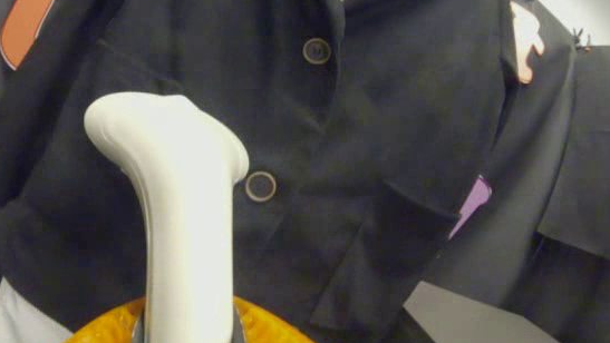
The garment steamer at 180,241 — depth? Round it.
12 centimetres
Measure the spot at pixel 255,193 to the garment steamer at 180,241, straight line. Round it.
14 centimetres
Is the spot at pixel 262,110 more distant from the camera than 20 centimetres? Answer yes or no.
yes
Measured from the camera, is the spot at pixel 166,302 farther than the spot at pixel 255,193? Answer yes or no.
no
